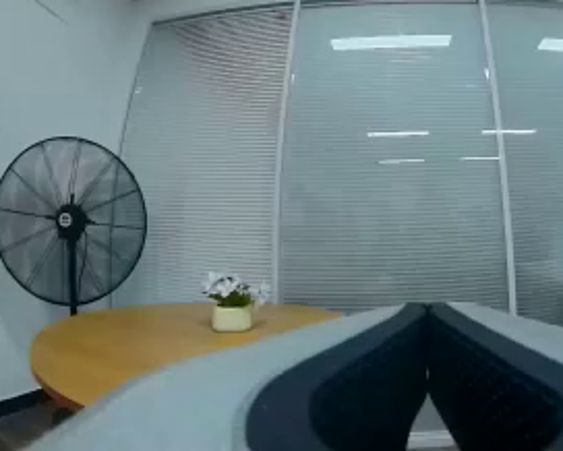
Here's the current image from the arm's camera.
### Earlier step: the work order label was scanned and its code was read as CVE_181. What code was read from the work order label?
CVE_181

### Point (394, 36) is how far from the camera, in m? Answer in a sentence.
Seen from the camera, point (394, 36) lies at a depth of 1.39 meters.

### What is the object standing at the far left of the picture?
A pedestal fan

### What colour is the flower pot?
The flower pot is cream.

### Estimate the camera's range to point (323, 56). [m] Tell me briefly.
Point (323, 56) appears at a camera distance of 1.54 meters.

### So how far away from us is the round meeting table at pixel (158, 348) in this picture, in m? Answer in a sentence.
The distance between the lens and the round meeting table at pixel (158, 348) is 0.90 meters.

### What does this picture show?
A gripper is in front of a wooden table with a small pot of white flowers, with a black fan to the left and glass panels with blinds behind.

